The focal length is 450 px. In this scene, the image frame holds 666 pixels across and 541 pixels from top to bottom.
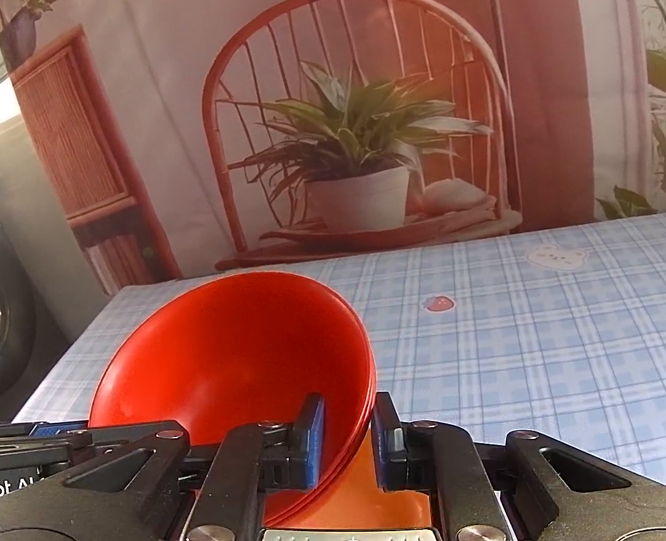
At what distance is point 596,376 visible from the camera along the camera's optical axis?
11.80 inches

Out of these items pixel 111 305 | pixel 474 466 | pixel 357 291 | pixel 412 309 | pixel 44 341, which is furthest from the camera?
pixel 44 341

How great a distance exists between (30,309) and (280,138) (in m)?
1.15

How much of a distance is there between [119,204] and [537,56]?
2.194ft

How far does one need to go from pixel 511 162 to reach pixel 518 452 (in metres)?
0.58

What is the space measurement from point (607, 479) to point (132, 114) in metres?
0.71

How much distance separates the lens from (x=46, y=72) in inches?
23.25

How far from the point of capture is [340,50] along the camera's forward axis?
0.54 meters

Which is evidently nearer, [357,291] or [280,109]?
[357,291]

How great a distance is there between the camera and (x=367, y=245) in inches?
26.71

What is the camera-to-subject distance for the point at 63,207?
2.377 feet

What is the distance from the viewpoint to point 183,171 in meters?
0.66

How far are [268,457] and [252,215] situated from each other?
24.52 inches

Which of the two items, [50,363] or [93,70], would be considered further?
[50,363]

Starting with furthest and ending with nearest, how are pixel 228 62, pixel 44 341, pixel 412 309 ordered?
1. pixel 44 341
2. pixel 228 62
3. pixel 412 309

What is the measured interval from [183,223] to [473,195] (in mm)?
446

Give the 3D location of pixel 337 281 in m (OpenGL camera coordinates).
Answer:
(0.005, -0.013, -0.527)

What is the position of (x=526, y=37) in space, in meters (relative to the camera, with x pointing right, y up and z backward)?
(0.240, 0.297, -0.492)

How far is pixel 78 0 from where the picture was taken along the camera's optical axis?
0.53 m

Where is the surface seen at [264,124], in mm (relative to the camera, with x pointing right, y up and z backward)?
(-94, 201, -608)

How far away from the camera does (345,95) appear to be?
0.57 metres

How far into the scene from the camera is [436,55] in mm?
526
